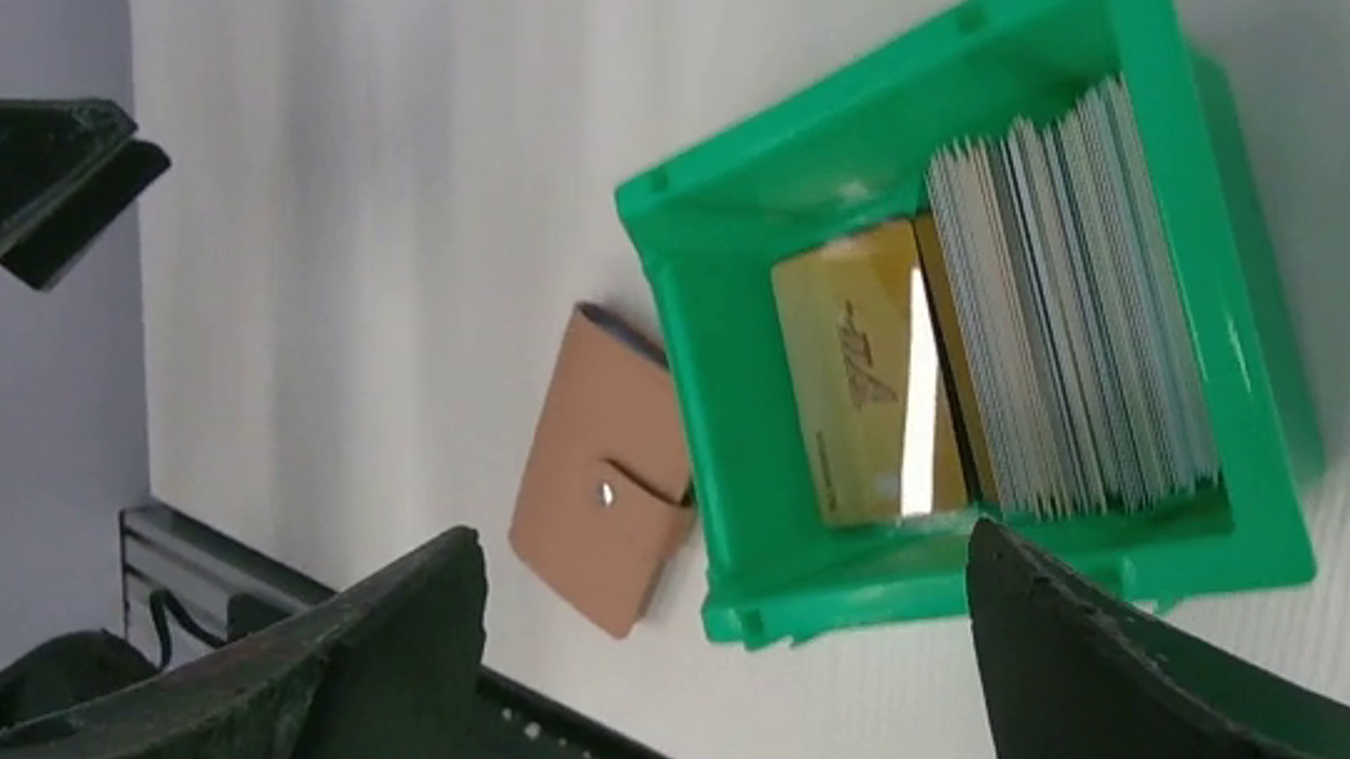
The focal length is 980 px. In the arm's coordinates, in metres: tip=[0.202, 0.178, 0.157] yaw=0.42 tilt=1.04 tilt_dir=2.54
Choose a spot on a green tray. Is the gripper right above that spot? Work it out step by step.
Green tray: at (829, 163)
Going straight down, the gripper lands at: (1016, 486)
Error right in the image ≈ -0.049 m
Error up in the image ≈ 0.078 m
Image right, in the arm's axes = (cos(yaw), sin(yaw)) = (cos(0.42), sin(0.42)) = (0.913, 0.408)
Image up, in the arm's axes = (-sin(yaw), cos(yaw)) = (-0.408, 0.913)
Move = error right × image right + error up × image up = -0.049 × (0.913, 0.408) + 0.078 × (-0.408, 0.913) = (-0.077, 0.051) m
Target = tip + move = (0.202, 0.178) + (-0.077, 0.051) = (0.125, 0.229) m
Distance to move = √((-0.077)² + 0.051²) = 0.092 m
Lined up (within 0.02 m)? 0.092 ≥ 0.02, so no
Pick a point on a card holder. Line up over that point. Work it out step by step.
Card holder: at (600, 520)
Going straight down, the gripper lands at: (1016, 486)
Error right in the image ≈ -0.176 m
Error up in the image ≈ -0.031 m
Image right, in the arm's axes = (cos(yaw), sin(yaw)) = (cos(0.42), sin(0.42)) = (0.913, 0.408)
Image up, in the arm's axes = (-sin(yaw), cos(yaw)) = (-0.408, 0.913)
Move = error right × image right + error up × image up = -0.176 × (0.913, 0.408) + (-0.031) × (-0.408, 0.913) = (-0.148, -0.100) m
Target = tip + move = (0.202, 0.178) + (-0.148, -0.100) = (0.054, 0.078) m
Distance to move = √((-0.148)² + (-0.100)²) = 0.179 m
Lined up already (within 0.02 m)? 0.179 ≥ 0.02, so no
